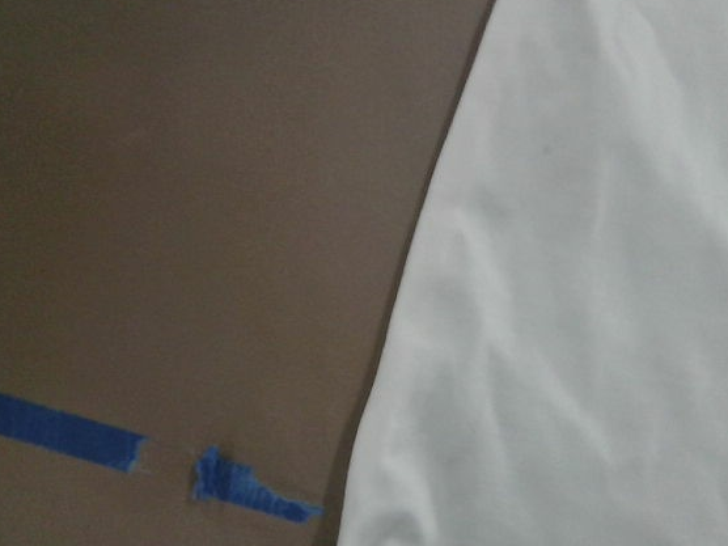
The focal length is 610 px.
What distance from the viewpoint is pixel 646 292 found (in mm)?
161

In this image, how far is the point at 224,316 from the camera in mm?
156

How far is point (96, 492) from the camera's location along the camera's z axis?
0.153m

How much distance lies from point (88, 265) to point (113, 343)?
21 millimetres

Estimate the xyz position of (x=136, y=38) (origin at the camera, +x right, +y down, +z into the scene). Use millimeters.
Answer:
(-59, -61, 156)

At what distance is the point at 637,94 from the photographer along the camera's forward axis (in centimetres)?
16.2

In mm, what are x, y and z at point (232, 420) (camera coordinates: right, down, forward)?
(-34, 38, 155)

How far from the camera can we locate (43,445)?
153mm

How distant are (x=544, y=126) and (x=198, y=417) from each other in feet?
0.384

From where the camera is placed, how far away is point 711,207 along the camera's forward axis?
6.38 inches

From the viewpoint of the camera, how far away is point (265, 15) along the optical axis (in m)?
0.158

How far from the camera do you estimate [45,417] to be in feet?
0.502

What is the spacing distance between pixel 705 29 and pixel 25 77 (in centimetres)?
17.9

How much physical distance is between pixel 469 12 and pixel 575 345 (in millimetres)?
92

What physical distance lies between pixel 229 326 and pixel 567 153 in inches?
3.89

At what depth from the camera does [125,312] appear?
15.5cm

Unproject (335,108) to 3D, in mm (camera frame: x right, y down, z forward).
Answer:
(-7, -43, 158)

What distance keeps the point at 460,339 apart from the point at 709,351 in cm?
6.6
